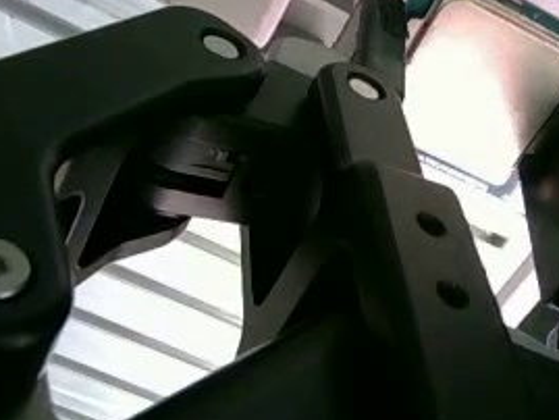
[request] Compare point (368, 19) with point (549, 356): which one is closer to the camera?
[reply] It's point (549, 356).
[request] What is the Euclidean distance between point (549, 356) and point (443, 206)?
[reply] ~0.020m
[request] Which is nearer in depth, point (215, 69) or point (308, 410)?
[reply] Pretty sure it's point (308, 410).
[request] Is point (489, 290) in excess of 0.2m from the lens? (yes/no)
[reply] no
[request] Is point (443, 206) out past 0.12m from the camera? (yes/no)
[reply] no
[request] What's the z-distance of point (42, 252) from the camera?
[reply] I'd estimate 0.073m.
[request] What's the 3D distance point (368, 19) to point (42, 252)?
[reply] Just about 0.081m.
